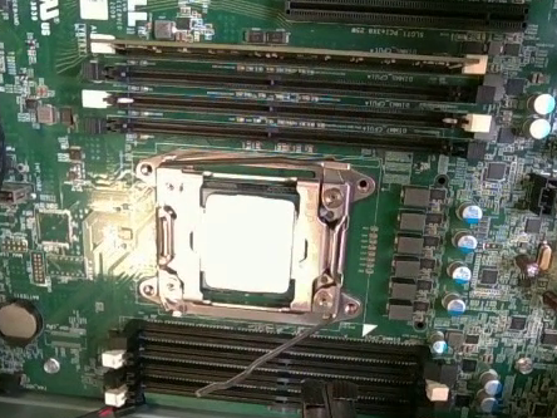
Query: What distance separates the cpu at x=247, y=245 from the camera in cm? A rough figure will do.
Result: 22
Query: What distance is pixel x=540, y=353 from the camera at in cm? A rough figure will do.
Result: 22
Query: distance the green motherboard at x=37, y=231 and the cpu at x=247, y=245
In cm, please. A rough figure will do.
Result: 10
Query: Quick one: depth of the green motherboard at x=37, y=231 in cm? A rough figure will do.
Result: 23
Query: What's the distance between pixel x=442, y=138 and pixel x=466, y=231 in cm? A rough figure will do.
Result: 4
